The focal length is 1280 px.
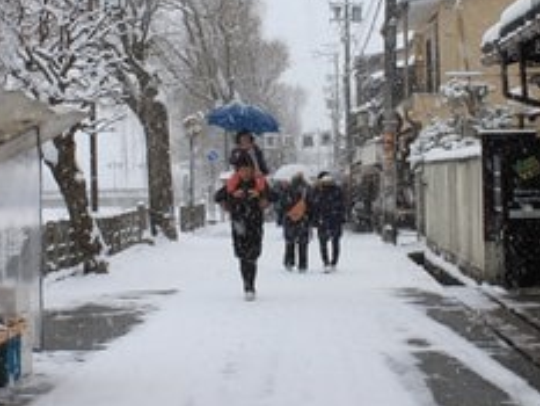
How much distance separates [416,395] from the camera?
32.4 ft

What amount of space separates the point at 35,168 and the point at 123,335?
319 cm

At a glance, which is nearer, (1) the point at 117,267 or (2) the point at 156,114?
(1) the point at 117,267

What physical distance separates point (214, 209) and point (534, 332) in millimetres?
52512

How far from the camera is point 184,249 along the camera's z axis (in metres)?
32.0

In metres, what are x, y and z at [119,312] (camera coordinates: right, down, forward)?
(-1.95, 1.41, 16.74)

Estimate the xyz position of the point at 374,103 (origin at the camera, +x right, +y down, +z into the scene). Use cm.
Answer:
(516, -493, 6324)

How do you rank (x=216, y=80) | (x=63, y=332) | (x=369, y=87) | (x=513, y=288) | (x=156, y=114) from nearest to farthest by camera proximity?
(x=63, y=332)
(x=513, y=288)
(x=156, y=114)
(x=216, y=80)
(x=369, y=87)

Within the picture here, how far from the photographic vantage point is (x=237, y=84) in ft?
171

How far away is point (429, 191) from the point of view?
27366 millimetres

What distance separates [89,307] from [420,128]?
72.2 feet

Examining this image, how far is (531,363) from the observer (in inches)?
452

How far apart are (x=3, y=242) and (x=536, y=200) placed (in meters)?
9.23

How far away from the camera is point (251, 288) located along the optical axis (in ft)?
57.9

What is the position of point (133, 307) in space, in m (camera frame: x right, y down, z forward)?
(-1.83, 1.39, 17.29)

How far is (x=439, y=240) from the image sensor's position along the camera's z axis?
84.3 feet

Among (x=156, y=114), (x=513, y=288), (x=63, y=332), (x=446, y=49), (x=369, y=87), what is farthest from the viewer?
(x=369, y=87)

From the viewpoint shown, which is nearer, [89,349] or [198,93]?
[89,349]

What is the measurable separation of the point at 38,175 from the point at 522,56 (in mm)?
7538

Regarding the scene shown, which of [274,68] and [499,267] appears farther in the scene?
[274,68]

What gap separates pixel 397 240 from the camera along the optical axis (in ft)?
107

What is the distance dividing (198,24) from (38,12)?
2291 cm

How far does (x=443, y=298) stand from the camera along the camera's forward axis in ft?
58.5
